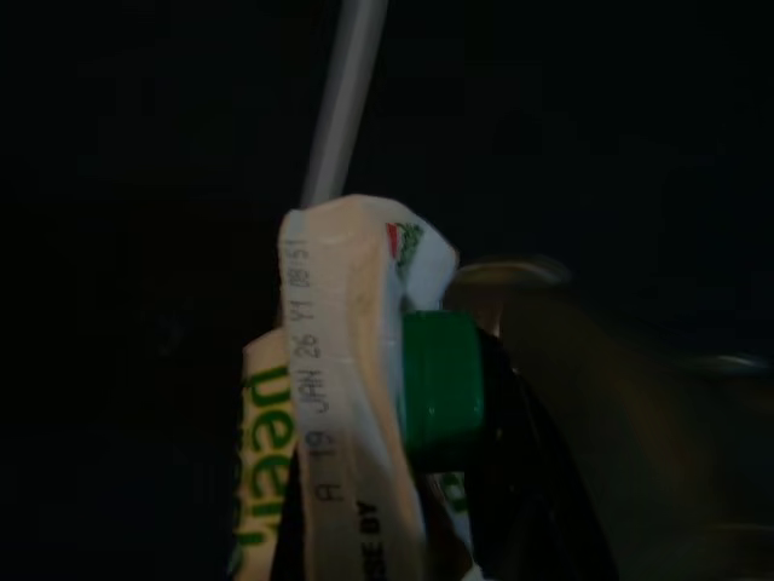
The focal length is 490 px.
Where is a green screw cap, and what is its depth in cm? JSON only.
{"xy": [443, 386], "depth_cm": 7.7}
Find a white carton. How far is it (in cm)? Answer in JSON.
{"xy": [339, 363], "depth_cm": 7.5}
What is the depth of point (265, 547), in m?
0.081
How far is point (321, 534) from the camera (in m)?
0.068
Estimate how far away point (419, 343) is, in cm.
8.1
